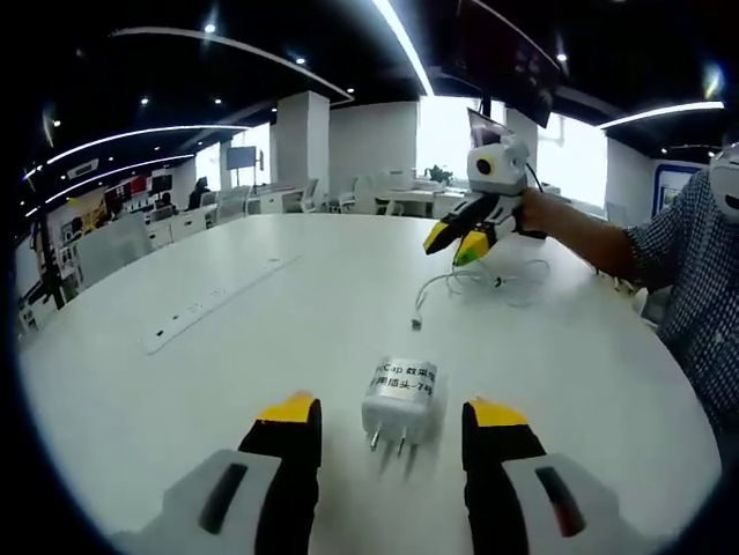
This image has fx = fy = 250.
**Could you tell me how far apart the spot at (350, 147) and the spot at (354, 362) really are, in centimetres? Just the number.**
504.0

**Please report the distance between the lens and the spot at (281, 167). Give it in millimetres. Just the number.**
3899

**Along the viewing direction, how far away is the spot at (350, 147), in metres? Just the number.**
4.432

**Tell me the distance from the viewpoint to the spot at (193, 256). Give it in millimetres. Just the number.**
487

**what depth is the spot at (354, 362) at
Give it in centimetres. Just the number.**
19.0

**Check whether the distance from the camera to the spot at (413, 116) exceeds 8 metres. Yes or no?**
no

